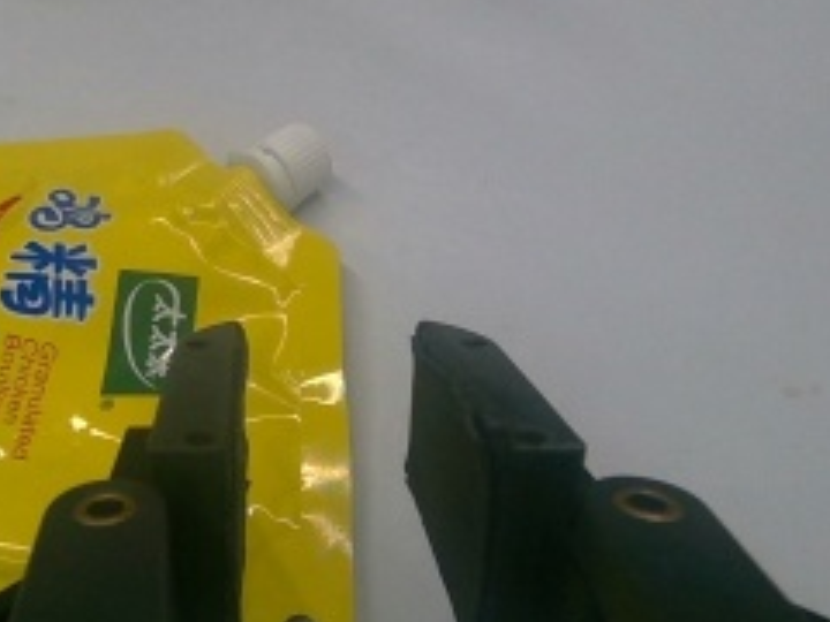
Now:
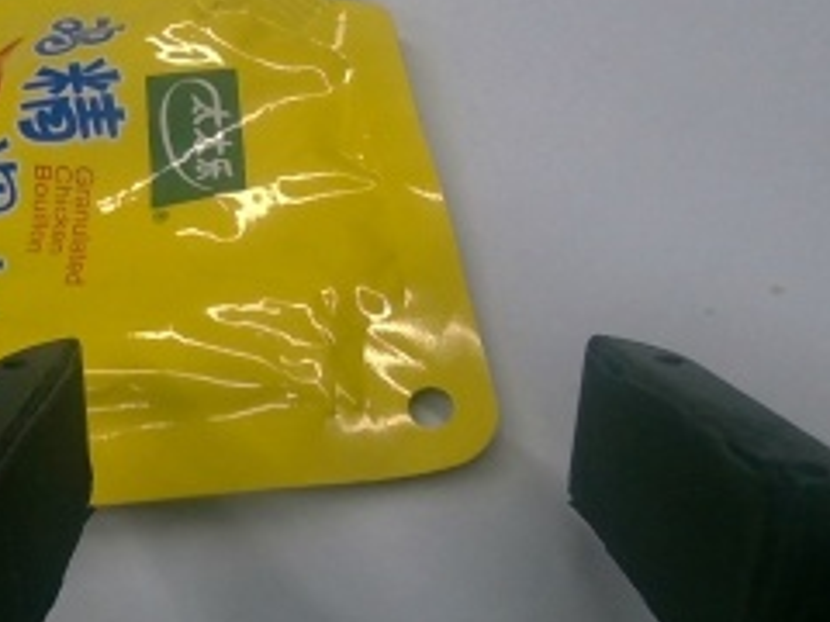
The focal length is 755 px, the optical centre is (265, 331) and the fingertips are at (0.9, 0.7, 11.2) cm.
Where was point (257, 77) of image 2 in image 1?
[216, 288]
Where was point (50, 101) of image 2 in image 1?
[31, 276]
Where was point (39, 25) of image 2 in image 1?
[38, 190]
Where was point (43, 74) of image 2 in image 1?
[31, 248]
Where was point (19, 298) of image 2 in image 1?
out of view
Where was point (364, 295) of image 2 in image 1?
[264, 517]
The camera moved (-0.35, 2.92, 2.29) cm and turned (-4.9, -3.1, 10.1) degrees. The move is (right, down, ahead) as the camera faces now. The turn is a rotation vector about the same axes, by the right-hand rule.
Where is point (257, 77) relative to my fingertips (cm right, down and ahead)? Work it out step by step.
Match in image 1: (216, 288)
Lens distortion: small
With the camera's turn undone = (216, 288) rotated by (4.9, 3.1, -10.1) degrees = (244, 229)
Disparity in y = 229 - 77 = 152 px
Pixels from centre = 229 - 331 = -102 px
Depth = (focal length · move down - pixels from centre · move ahead) / disparity = (755 · 2.92 - (-102) · 2.29) / 152 = (2204.6 - (-233.58)) / 152 = 2438.18 / 152 = 16.0 cm
Right of the camera = (x - centre x) · depth / focal length = (257 - 265) · 16.0 / 755 = -0.2 cm
Down from the camera = (y - centre y) · depth / focal length = (77 - 331) · 16.0 / 755 = -5.4 cm
Offset = (right, down, depth) - fingertips = (-0.2, -5.4, 16.0) - (0.9, 0.7, 11.2) = (-1.1, -6.1, 4.8) cm
Would the fingertips close on that exact spot? no
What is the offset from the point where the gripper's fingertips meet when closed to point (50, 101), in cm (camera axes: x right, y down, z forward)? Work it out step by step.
Match in image 1: (31, 276)
Lens distortion: small
With the camera's turn undone = (31, 276) rotated by (4.9, 3.1, -10.1) degrees = (62, 250)
Disparity in y = 250 - 101 = 149 px
Pixels from centre = 250 - 331 = -81 px
Depth = (focal length · move down - pixels from centre · move ahead) / disparity = (755 · 2.92 - (-81) · 2.29) / 149 = (2204.6 - (-185.49)) / 149 = 2390.09 / 149 = 16.0 cm
Right of the camera = (x - centre x) · depth / focal length = (50 - 265) · 16.0 / 755 = -4.6 cm
Down from the camera = (y - centre y) · depth / focal length = (101 - 331) · 16.0 / 755 = -4.9 cm
Offset = (right, down, depth) - fingertips = (-4.6, -4.9, 16.0) - (0.9, 0.7, 11.2) = (-5.5, -5.6, 4.8) cm
Would the fingertips close on that exact spot? no
